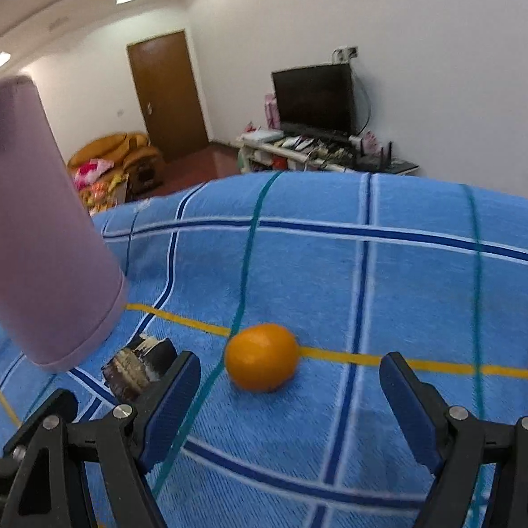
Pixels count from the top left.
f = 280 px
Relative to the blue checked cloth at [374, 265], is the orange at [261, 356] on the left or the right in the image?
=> left
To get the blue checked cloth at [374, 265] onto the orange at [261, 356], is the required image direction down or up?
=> down
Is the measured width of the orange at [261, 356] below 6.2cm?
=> yes
